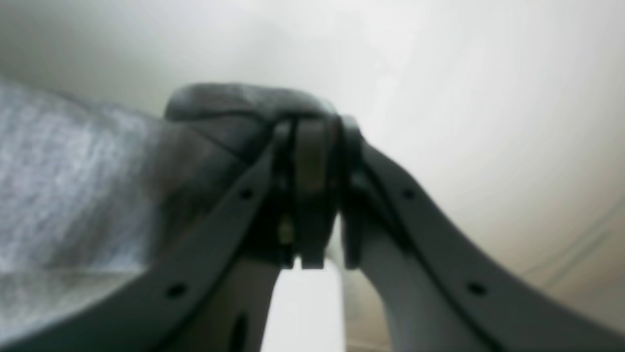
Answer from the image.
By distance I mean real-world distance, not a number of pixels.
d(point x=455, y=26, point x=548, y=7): 0.125 m
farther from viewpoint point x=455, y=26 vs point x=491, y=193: point x=491, y=193
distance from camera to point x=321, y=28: 0.471 m
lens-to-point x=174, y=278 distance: 0.063 m
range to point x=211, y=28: 0.469 m
